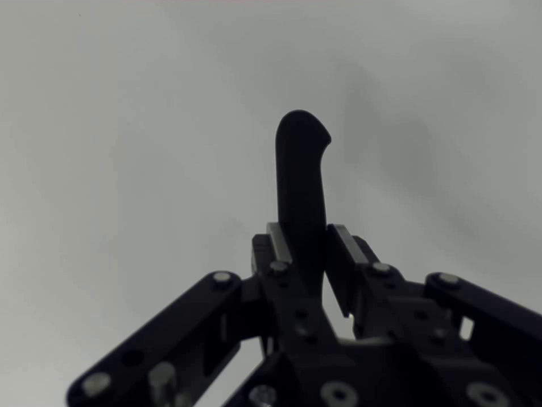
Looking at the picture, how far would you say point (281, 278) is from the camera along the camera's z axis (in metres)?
0.121

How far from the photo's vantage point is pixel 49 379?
0.225m

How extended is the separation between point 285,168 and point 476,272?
0.472 ft

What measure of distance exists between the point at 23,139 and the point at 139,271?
110mm

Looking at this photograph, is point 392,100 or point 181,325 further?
point 392,100

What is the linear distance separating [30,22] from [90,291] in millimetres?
172

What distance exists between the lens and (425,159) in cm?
24.2

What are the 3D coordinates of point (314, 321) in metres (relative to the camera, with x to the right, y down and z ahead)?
(0.010, 0.028, 0.095)

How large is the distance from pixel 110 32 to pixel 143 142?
0.234 feet

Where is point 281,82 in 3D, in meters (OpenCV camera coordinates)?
(0.006, -0.073, 0.237)

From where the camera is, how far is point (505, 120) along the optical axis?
0.807 ft

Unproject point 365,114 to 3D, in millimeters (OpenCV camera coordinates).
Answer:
(56, -54, 240)

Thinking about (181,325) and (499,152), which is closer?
(181,325)

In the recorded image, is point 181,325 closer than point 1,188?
Yes

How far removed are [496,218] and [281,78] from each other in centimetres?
15.1

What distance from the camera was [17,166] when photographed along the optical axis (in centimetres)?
22.6

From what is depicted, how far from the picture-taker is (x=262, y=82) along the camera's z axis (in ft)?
0.776

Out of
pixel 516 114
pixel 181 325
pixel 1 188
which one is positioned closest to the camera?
pixel 181 325

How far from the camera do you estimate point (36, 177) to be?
0.745ft

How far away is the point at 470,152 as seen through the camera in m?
0.244

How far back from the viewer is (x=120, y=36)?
0.232 m

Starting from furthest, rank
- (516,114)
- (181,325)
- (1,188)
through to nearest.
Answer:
(516,114) > (1,188) > (181,325)

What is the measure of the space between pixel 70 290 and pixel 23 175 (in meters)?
0.078
